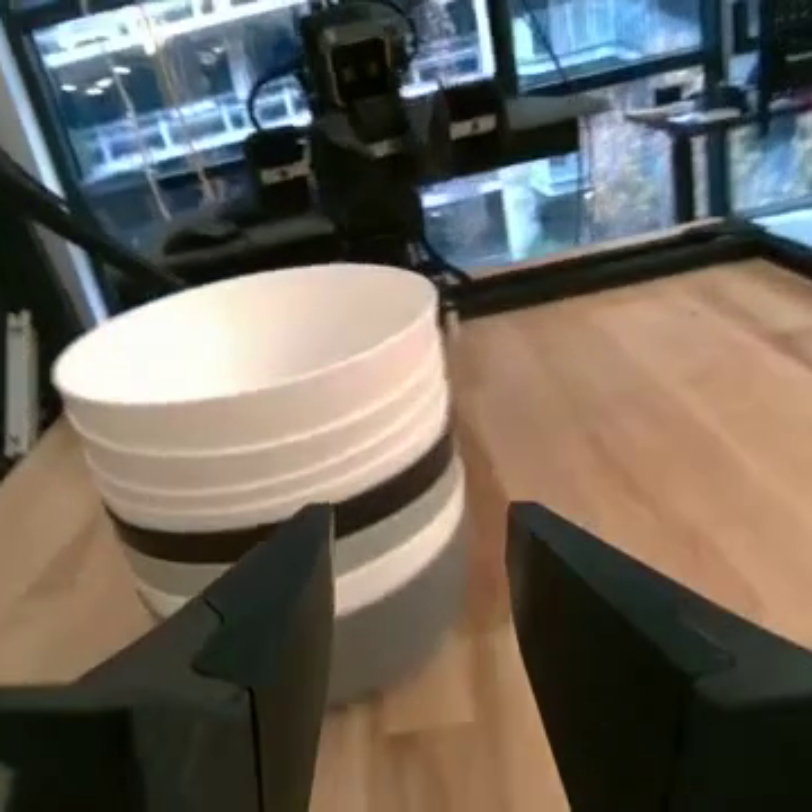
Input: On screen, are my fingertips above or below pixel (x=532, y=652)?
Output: above
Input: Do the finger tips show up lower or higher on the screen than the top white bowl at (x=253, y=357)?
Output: lower
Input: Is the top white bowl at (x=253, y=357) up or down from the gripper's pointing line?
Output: down
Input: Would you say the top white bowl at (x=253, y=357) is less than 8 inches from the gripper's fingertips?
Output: no
